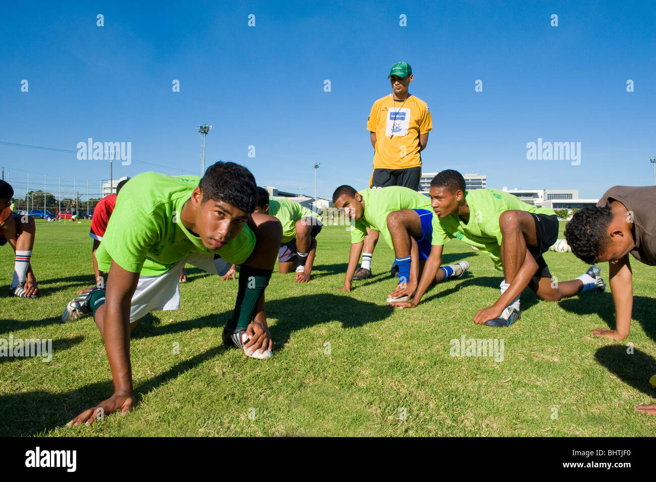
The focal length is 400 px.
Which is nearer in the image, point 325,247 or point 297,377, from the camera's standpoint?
point 297,377

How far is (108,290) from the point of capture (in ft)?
7.86

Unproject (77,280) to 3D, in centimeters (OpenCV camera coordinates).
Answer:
(-416, 65, 658)

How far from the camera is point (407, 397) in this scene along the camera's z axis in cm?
248

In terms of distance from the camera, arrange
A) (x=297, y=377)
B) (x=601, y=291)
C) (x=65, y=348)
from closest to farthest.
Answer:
(x=297, y=377), (x=65, y=348), (x=601, y=291)

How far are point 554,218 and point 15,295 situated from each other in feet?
23.1

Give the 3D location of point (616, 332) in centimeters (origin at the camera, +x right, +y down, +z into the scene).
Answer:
(255, 80, 349)

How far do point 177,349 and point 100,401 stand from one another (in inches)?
35.2

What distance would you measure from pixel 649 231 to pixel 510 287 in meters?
1.62

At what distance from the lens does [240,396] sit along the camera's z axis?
2473 mm

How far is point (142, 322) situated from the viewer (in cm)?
409

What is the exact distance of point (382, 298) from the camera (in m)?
5.28

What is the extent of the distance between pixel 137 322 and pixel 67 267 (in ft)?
17.3

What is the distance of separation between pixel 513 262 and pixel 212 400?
10.8 feet

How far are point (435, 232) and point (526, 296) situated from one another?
5.44 ft

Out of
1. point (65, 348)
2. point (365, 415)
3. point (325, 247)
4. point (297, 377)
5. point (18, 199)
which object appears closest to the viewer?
point (365, 415)

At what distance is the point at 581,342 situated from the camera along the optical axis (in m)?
3.54

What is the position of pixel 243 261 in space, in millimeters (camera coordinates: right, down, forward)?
(-725, 180, 3389)

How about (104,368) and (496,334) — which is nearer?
(104,368)

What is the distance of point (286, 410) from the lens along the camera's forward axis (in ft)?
7.55

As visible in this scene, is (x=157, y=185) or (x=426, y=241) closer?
(x=157, y=185)

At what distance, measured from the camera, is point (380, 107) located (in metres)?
6.74

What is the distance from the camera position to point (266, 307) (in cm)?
477
